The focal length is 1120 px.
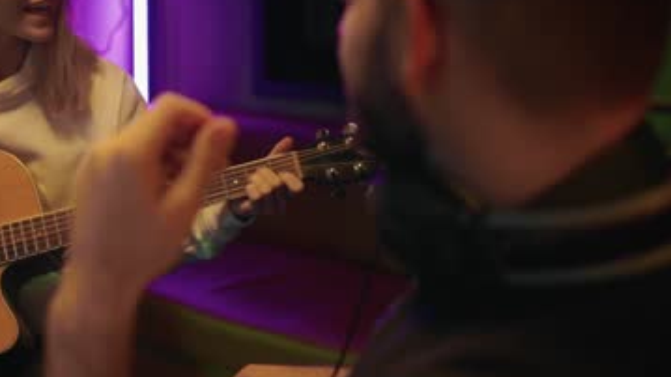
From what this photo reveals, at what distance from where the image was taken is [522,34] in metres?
0.74

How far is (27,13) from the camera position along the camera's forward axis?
223 cm

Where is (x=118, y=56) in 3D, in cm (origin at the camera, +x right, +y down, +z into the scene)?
(-87, -53, 446)

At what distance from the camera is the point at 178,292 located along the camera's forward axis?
3.20m

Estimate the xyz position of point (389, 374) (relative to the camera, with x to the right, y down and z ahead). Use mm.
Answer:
(36, 127, 782)

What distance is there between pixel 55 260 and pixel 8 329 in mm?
190

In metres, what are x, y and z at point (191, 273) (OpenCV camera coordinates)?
(-0.44, 0.26, 3.41)

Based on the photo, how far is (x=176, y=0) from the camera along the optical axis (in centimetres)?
435

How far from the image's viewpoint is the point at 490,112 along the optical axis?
30.4 inches

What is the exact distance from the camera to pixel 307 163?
2.11 meters

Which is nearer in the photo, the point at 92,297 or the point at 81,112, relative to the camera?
the point at 92,297

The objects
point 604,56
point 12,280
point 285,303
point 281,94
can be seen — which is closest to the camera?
point 604,56

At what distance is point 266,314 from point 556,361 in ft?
7.39

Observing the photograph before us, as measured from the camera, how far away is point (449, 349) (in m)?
0.75

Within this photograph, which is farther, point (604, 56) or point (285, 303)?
point (285, 303)

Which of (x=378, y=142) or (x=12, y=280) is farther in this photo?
(x=12, y=280)

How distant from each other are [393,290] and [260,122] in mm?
915

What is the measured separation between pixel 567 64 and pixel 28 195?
5.28ft

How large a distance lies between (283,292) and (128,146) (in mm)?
2371

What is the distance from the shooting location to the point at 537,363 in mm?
730

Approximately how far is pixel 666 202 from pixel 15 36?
72.1 inches

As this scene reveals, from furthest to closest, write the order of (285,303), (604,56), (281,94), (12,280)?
(281,94) → (285,303) → (12,280) → (604,56)

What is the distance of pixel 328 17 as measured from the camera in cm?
386
